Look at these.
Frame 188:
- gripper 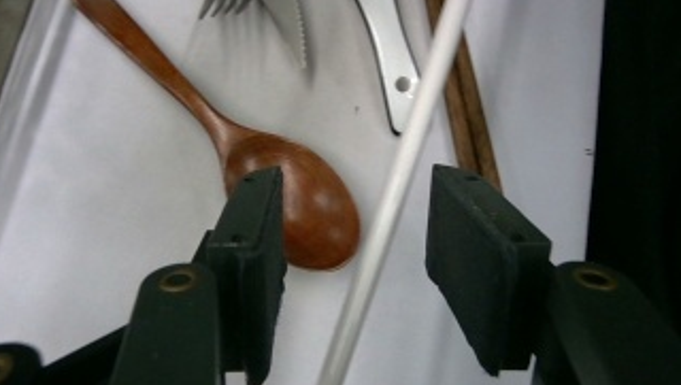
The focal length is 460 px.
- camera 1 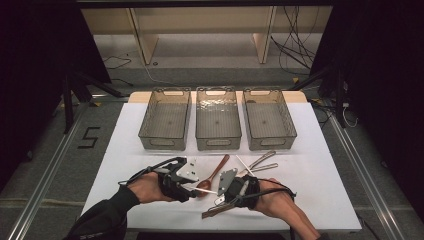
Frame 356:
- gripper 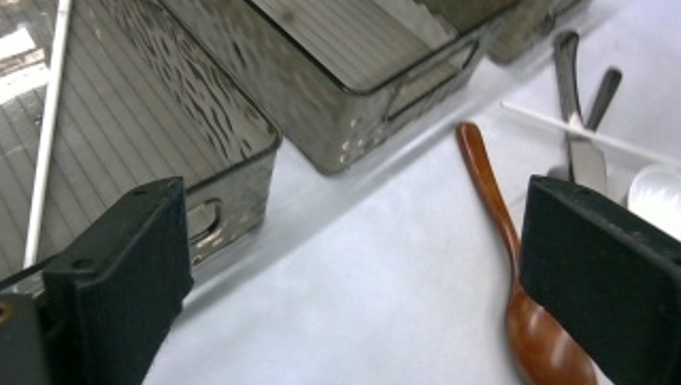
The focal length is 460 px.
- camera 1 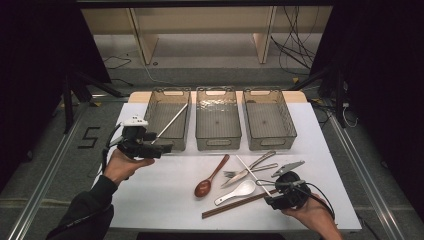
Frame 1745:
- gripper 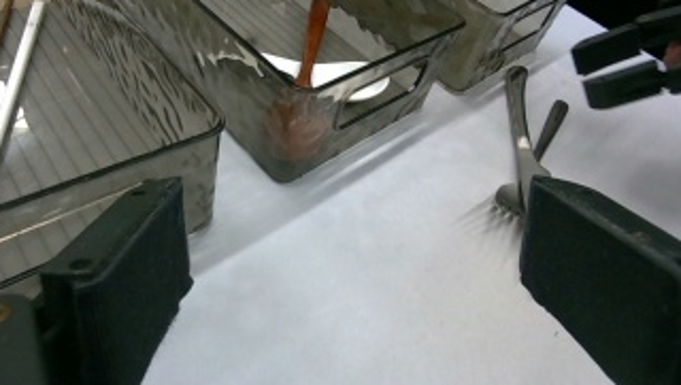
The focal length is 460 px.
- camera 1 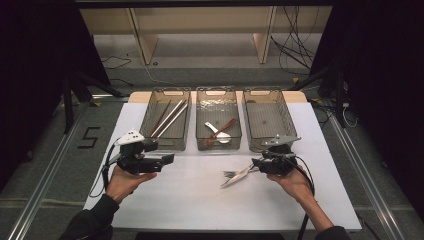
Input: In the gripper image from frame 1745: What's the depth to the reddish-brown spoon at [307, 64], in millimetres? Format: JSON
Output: {"estimate_mm": 337}
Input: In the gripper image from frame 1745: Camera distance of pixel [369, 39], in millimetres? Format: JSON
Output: {"estimate_mm": 375}
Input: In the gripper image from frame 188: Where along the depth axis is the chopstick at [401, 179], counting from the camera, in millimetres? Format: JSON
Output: {"estimate_mm": 101}
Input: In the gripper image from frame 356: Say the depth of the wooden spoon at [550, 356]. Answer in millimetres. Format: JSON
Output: {"estimate_mm": 234}
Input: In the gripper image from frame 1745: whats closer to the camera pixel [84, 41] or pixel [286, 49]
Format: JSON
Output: {"estimate": "pixel [84, 41]"}
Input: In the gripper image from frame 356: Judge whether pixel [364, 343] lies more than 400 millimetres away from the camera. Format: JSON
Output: {"estimate": false}
